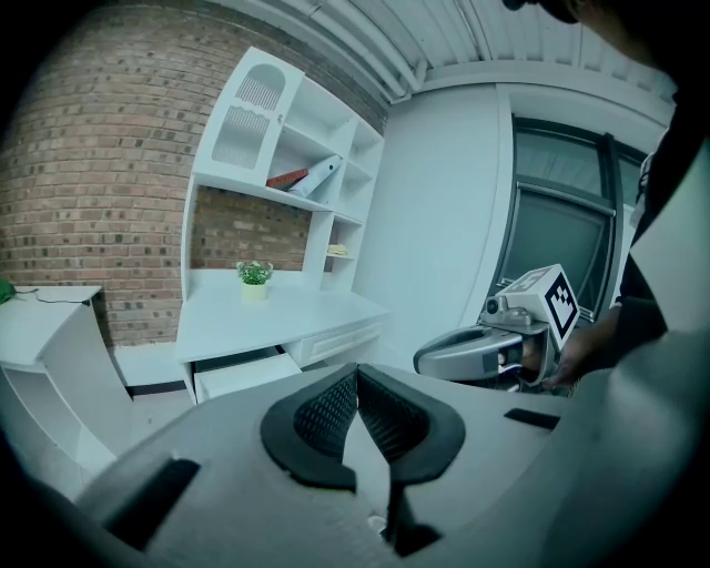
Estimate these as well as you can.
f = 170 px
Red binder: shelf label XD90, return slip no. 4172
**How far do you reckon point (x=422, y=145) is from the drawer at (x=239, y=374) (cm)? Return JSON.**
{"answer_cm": 184.3}

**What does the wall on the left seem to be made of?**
Brick

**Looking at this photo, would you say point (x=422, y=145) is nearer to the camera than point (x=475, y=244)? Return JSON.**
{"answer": false}

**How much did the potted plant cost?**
Can't tell from the photo.

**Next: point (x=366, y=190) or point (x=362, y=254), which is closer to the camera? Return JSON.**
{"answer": "point (x=366, y=190)"}

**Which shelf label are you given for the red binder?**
The shelf label for the red binder is XD90.

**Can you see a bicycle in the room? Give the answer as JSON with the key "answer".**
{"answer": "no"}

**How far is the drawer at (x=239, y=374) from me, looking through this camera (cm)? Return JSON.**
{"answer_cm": 47.0}

